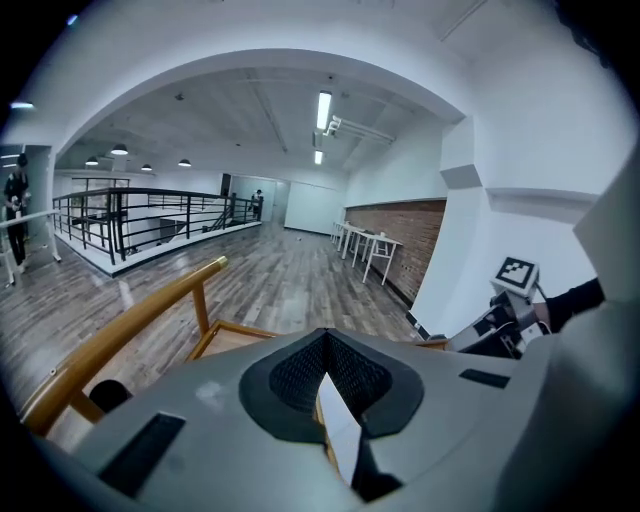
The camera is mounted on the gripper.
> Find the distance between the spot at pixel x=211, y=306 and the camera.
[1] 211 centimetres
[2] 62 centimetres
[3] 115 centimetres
3
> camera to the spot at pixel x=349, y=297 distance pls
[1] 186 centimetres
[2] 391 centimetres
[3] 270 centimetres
1
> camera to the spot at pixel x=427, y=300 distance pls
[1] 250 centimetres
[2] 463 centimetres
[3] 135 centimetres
3
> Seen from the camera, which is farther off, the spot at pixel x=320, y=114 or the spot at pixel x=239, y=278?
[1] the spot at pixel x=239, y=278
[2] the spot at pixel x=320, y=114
2
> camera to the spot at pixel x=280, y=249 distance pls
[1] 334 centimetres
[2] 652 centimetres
1
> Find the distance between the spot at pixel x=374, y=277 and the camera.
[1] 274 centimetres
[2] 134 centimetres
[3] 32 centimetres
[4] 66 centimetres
1
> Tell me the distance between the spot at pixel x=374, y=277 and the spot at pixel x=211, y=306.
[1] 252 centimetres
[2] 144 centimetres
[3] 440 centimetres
1
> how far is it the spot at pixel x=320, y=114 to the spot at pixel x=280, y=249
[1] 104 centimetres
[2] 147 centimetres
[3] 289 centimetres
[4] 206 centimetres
3
